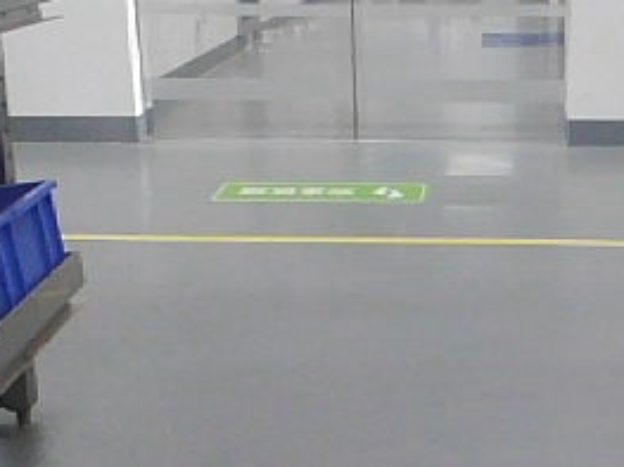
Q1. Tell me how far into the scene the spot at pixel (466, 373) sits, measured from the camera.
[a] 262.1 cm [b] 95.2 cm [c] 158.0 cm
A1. [a]

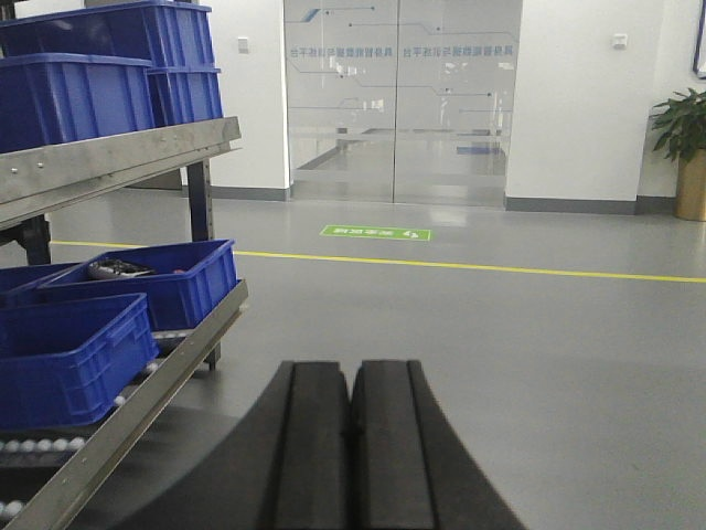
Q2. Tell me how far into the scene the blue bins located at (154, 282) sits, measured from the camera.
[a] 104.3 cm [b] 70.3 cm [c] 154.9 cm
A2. [c]

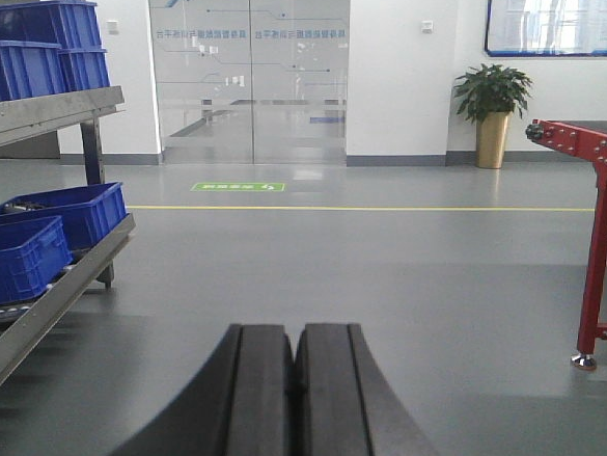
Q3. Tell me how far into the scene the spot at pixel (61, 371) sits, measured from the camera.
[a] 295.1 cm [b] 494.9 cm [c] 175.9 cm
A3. [c]

